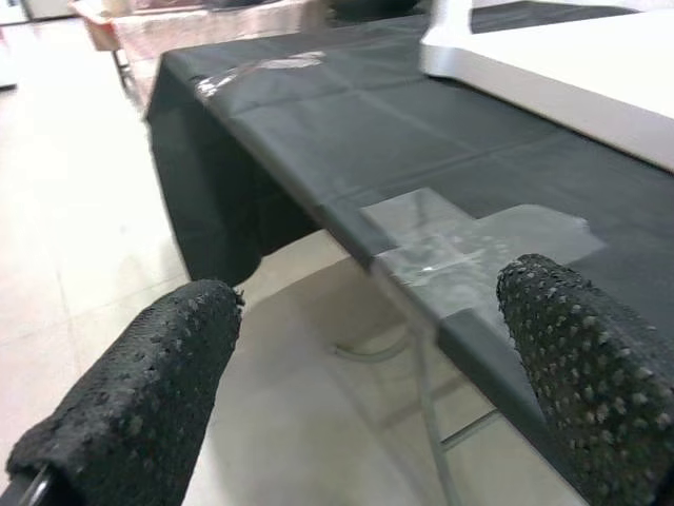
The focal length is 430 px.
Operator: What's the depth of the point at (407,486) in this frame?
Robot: 30.4 inches
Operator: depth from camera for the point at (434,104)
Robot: 15.1 inches
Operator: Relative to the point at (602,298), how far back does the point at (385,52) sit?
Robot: 18.8 inches
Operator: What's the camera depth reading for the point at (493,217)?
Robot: 9.2 inches
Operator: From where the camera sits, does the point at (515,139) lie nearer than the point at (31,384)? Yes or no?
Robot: yes
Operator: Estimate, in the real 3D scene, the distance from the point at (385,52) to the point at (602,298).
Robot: 21.6 inches
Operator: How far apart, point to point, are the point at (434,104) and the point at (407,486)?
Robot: 26.7 inches
